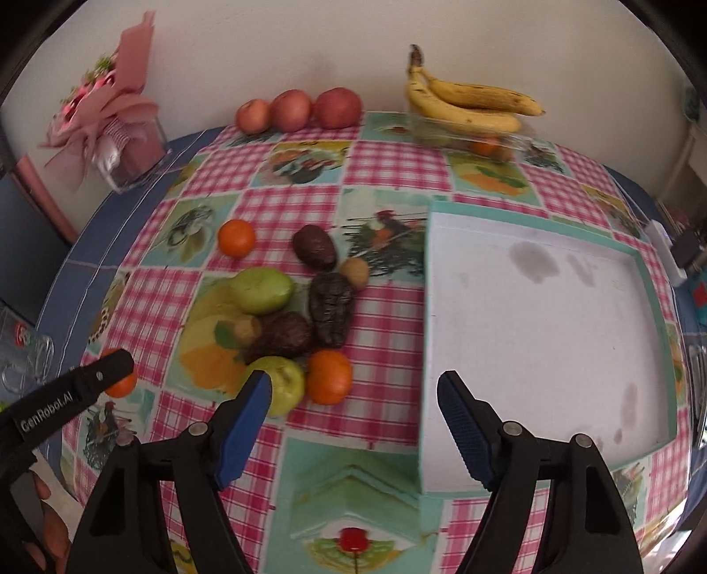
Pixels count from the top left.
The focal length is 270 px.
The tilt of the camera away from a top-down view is 32°.
